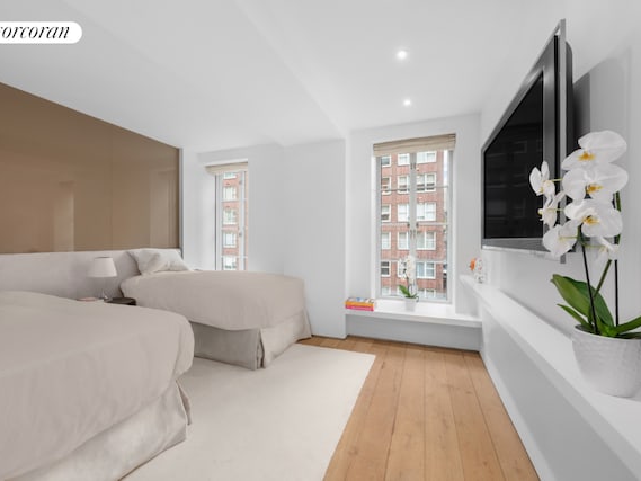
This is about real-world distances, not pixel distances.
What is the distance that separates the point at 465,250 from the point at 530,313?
1.71 meters

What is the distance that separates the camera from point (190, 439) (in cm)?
163

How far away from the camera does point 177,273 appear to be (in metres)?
3.23

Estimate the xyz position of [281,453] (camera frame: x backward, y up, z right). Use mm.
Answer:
(-1535, -1152, -213)

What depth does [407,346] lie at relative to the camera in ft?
10.3

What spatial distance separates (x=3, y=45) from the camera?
76.5 inches

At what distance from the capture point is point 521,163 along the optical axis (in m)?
1.55

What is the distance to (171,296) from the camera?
2.73 m

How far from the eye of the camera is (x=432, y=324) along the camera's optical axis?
3.13 m

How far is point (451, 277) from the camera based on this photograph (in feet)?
11.1

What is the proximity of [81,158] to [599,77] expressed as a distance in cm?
414

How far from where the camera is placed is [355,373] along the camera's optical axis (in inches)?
97.5

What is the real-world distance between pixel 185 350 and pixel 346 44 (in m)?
2.27

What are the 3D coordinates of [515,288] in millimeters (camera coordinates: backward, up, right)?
(-1896, -323, 1300)

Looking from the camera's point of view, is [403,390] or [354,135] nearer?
[403,390]

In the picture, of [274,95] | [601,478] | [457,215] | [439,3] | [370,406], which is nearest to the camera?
[601,478]

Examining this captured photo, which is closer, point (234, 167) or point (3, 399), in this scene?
point (3, 399)

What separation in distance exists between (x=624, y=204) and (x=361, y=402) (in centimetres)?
185

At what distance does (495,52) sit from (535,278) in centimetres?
169

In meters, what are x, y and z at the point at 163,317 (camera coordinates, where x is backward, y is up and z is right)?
(-1.62, -0.44, -0.89)

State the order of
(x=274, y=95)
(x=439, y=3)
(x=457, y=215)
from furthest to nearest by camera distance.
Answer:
(x=457, y=215) → (x=274, y=95) → (x=439, y=3)

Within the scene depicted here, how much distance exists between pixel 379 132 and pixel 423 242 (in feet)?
4.78

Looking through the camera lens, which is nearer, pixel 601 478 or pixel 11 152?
pixel 601 478
